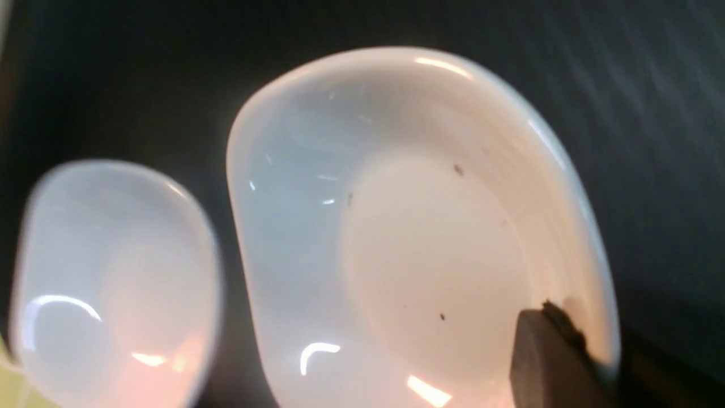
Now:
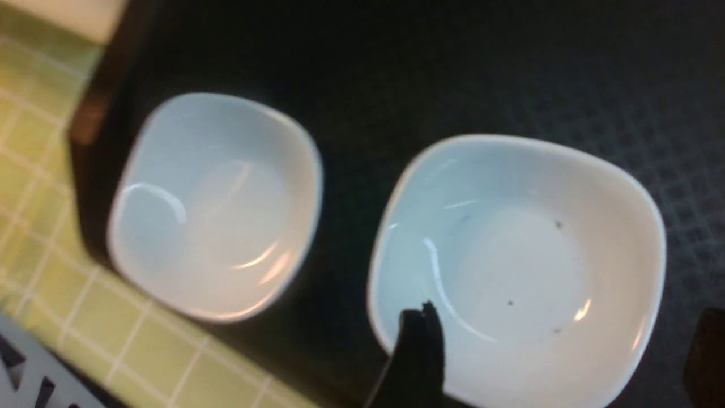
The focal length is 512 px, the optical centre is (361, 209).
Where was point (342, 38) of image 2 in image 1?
[204, 47]
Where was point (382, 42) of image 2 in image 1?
[252, 43]
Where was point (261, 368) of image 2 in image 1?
out of view
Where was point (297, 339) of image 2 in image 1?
out of view
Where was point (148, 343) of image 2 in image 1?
out of view
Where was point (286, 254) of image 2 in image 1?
[200, 342]
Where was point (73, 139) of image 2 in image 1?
out of view
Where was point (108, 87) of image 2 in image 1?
out of view
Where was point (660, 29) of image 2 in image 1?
out of view
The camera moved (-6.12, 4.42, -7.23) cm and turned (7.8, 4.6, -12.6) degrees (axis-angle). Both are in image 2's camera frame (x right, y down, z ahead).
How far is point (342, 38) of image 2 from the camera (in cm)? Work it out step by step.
Same point in image 1: (204, 47)
Lens distortion: small
Without the rotation = (204, 47) rotated by (-7.8, -4.6, 12.6) degrees = (197, 83)
Parallax in x = 197 - 342 = -145 px
Pixels from centre = 197 - 361 = -164 px
Depth = (focal length · move right - pixels from centre · move ahead) / parallax = (512 · (-6.12) - (-164) · (-7.23)) / (-145) = (-3133.44 - 1185.72) / (-145) = -4319.16 / (-145) = 29.8 cm
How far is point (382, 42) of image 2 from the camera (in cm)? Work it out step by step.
Same point in image 1: (252, 43)
Lens distortion: small
Without the rotation = (252, 43) rotated by (-7.8, -4.6, 12.6) degrees = (244, 91)
Parallax in x = 244 - 382 = -138 px
Pixels from centre = 244 - 361 = -117 px
Depth = (focal length · move right - pixels from centre · move ahead) / parallax = (512 · (-6.12) - (-117) · (-7.23)) / (-138) = (-3133.44 - 845.91) / (-138) = -3979.35 / (-138) = 28.8 cm
